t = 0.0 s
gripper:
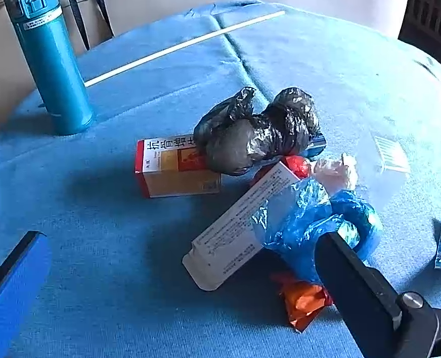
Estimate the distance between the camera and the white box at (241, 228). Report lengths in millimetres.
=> 244
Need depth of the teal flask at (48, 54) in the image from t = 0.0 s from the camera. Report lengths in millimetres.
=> 295
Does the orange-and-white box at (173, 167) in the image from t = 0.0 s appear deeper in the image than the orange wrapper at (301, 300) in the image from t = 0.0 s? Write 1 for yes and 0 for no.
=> 1
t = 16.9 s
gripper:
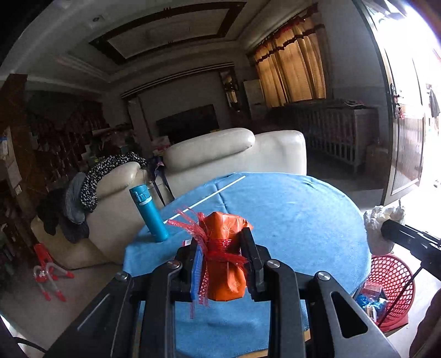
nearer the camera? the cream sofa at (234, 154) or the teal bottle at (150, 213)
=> teal bottle
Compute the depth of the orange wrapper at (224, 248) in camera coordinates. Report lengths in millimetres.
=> 106
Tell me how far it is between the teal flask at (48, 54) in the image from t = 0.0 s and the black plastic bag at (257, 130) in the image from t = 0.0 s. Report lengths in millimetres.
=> 250
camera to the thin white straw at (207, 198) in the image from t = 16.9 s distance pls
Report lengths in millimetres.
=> 780
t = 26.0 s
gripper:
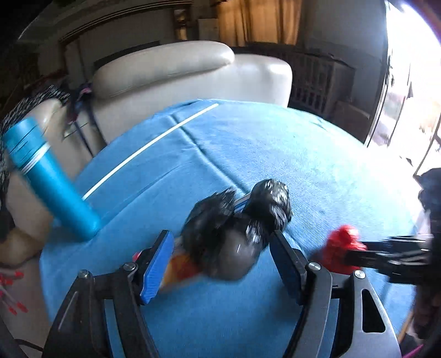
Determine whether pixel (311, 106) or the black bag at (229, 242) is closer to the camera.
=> black bag at (229, 242)
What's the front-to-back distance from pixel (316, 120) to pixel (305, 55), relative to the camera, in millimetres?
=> 739
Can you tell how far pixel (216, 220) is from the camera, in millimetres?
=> 160
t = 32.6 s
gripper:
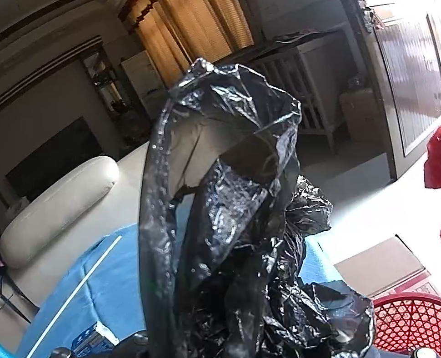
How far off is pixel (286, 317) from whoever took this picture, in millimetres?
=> 77
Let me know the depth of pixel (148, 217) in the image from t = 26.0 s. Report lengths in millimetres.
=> 246
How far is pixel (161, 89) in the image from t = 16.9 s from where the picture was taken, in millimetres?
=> 3847
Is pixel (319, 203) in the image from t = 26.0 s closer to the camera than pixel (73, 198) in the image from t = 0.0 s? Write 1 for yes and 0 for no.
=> 1
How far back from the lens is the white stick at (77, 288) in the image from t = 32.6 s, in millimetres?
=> 655
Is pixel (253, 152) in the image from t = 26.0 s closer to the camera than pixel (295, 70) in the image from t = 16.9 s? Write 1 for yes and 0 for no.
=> 1
